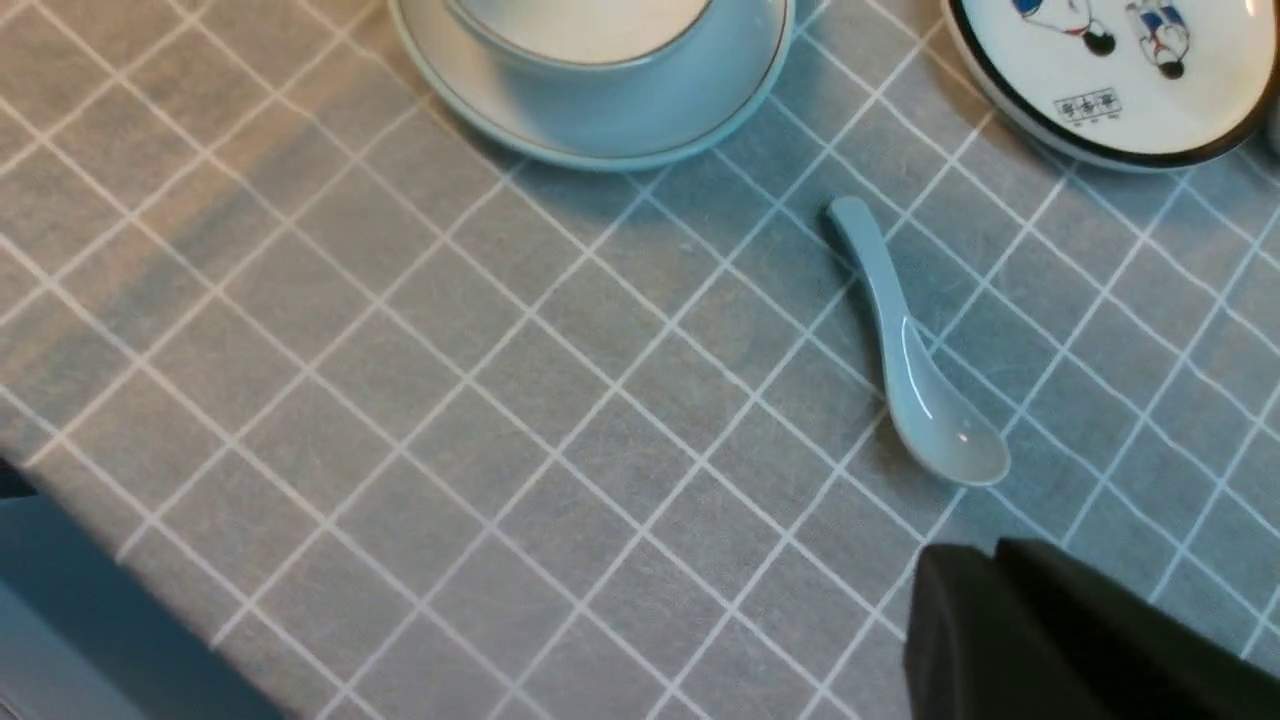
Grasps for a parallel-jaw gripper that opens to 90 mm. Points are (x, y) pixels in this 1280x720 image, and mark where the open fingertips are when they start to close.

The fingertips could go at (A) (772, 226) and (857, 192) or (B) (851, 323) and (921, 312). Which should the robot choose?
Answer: B

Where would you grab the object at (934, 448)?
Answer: [[850, 367], [933, 325]]

